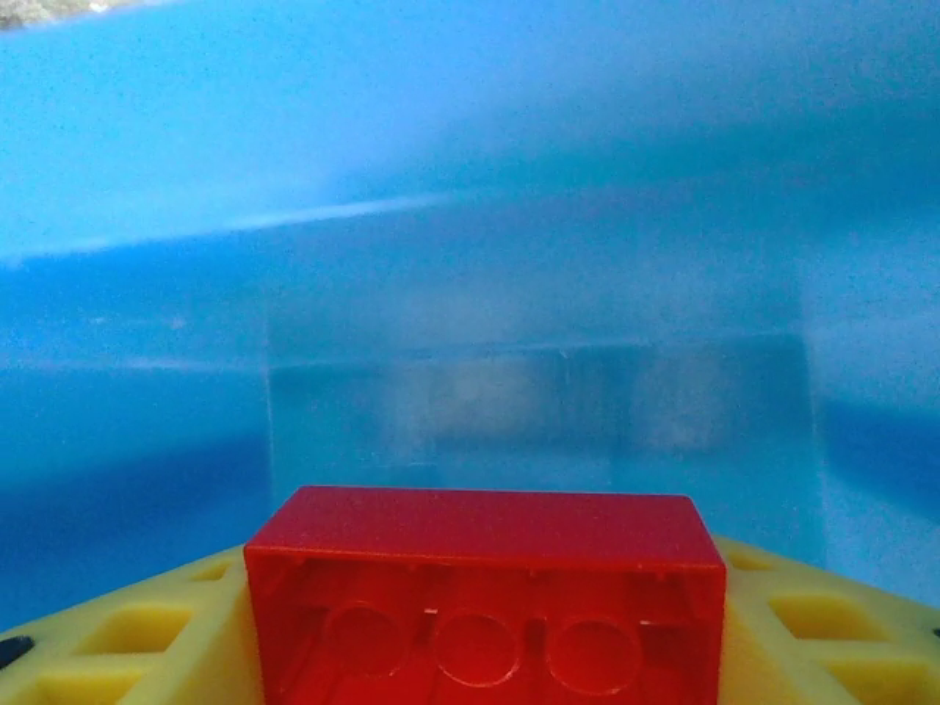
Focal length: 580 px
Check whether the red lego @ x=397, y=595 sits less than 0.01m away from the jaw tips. No.
